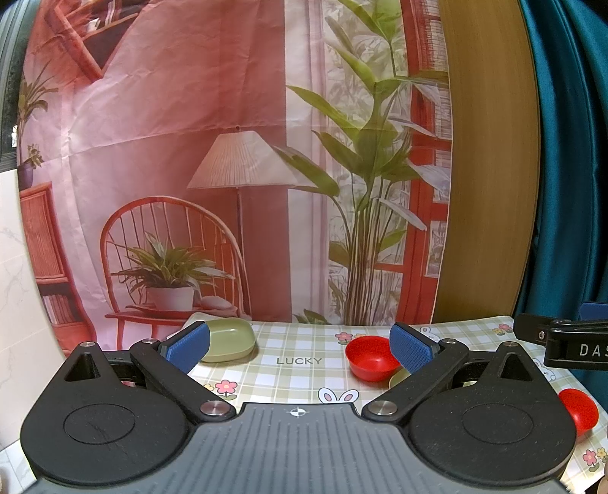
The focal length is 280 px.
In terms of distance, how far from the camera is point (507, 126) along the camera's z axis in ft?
1.734

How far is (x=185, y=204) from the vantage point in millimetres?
597

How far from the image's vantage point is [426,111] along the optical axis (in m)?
0.528

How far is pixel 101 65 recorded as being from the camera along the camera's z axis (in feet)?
1.436

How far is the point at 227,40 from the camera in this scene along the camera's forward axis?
17.91 inches

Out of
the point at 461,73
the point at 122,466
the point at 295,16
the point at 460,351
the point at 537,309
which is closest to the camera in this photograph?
the point at 122,466

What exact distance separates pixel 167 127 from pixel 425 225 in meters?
0.633

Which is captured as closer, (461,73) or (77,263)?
(461,73)

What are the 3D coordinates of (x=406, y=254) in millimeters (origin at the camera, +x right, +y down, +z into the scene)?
(271, -4, 663)

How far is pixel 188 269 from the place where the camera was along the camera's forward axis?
2.241ft

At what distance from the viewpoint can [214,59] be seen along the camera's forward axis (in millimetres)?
471

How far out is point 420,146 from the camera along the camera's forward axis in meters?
0.560

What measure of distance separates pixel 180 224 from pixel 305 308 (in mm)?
384

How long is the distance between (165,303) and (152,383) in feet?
2.421

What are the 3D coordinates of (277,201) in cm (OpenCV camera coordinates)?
(-4.3, -11.8, 60.7)

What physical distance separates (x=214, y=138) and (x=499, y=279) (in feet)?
2.770

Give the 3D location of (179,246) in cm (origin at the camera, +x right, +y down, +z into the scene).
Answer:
(-28.5, -2.2, 64.7)

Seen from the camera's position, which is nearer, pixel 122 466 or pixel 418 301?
pixel 122 466

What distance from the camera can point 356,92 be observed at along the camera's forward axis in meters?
0.517

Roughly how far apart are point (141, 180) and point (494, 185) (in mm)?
870

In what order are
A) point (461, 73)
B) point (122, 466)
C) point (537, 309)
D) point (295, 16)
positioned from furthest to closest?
point (537, 309) → point (461, 73) → point (295, 16) → point (122, 466)

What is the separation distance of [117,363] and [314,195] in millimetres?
559

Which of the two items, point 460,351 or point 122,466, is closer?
point 122,466
